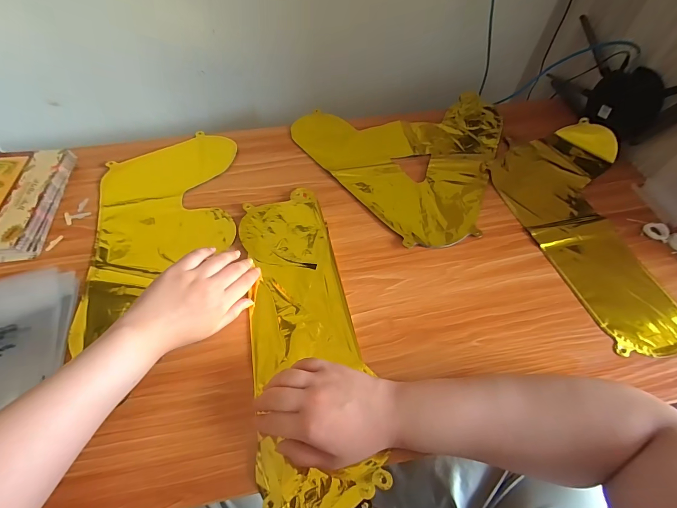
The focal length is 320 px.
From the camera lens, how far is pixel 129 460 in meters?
0.320

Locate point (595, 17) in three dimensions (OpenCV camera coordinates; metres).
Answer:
(0.460, -0.423, 0.578)

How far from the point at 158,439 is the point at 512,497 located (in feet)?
1.495

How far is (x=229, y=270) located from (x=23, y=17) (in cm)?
67.0

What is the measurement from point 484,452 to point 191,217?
18.28 inches

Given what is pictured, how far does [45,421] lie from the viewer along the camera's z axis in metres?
0.259

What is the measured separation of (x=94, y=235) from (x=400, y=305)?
1.485ft

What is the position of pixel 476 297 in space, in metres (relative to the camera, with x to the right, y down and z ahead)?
(0.182, 0.057, 0.426)

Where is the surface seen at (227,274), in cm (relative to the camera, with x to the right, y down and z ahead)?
(-13.2, 2.4, 38.4)

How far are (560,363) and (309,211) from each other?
377 mm

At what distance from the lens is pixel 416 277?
0.439 m

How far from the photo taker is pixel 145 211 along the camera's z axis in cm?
48.9

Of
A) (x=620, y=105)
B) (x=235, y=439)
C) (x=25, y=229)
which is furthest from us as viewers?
(x=620, y=105)

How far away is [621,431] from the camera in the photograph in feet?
0.886

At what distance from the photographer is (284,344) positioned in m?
0.385

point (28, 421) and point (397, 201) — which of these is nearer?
point (28, 421)

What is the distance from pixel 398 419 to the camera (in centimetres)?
30.1

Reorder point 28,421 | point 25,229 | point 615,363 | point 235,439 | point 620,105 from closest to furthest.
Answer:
point 28,421 → point 235,439 → point 615,363 → point 25,229 → point 620,105

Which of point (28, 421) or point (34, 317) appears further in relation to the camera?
point (34, 317)

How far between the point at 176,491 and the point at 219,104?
717 mm

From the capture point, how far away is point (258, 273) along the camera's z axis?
0.433 metres

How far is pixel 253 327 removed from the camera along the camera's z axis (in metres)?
0.397

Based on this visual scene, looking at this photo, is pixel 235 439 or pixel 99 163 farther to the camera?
pixel 99 163
